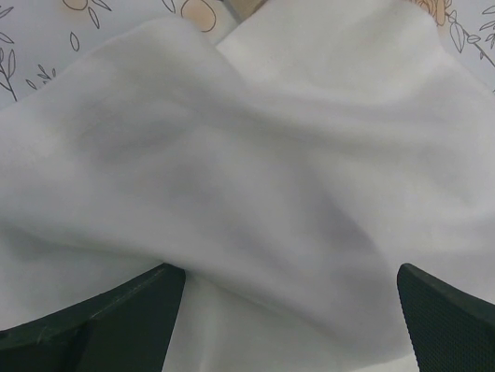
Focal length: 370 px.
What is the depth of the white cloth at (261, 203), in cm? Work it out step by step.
Actual span ≈ 21.1 cm
Opposite edges: (34, 318), (485, 92)
Apparent span = sqrt((485 - 34)^2 + (318 - 92)^2) = 504 px
Distance from the camera = focal length * actual span / apparent span = 370 * 21.1 / 504 = 15.5 cm
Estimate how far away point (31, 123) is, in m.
0.128
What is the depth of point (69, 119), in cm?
13.1
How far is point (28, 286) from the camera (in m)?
0.138
